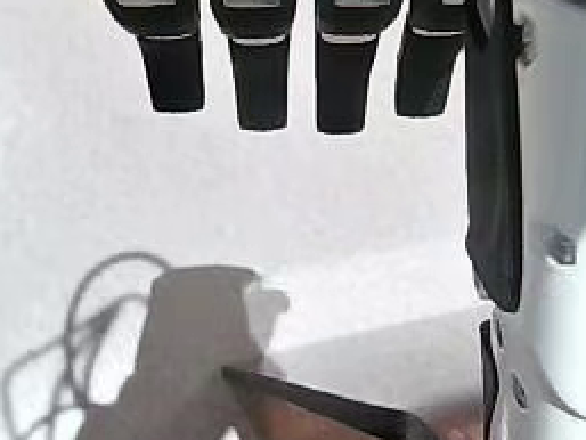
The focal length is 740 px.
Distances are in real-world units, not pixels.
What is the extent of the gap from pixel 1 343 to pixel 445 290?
306 mm

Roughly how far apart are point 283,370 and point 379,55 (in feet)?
0.875

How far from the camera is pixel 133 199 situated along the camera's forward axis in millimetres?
527

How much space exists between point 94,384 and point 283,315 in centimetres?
13.1

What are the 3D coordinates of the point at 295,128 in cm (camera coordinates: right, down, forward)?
(0.1, -7.1, 56.5)

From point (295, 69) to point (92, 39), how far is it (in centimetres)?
15.9

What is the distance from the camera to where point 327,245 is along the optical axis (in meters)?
0.539

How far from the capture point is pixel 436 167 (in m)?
0.574

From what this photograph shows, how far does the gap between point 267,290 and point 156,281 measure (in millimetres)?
77

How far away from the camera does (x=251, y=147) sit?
21.86 inches

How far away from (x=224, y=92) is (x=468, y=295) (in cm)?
24.0

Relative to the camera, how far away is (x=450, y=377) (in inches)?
20.54

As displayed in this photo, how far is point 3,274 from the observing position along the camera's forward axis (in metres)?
0.495

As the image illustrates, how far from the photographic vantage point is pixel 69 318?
49.3cm

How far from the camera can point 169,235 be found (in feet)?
1.716

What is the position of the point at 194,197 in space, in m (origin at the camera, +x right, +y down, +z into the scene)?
(-0.072, -0.017, 0.535)

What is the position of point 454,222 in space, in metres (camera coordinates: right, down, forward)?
(0.123, 0.002, 0.561)

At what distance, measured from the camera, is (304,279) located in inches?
20.80
